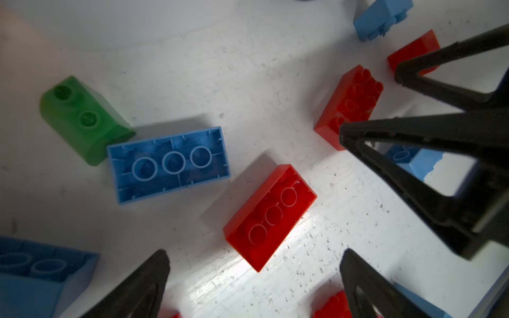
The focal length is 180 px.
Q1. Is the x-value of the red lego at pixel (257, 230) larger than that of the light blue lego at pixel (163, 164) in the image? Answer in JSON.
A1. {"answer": "yes"}

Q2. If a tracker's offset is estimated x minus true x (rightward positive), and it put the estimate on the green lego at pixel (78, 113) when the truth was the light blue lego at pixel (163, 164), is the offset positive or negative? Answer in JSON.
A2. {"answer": "negative"}

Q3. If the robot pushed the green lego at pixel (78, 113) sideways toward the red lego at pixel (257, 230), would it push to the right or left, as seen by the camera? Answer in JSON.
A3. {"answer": "right"}

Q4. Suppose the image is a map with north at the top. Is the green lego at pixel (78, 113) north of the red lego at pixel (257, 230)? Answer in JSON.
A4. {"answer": "yes"}

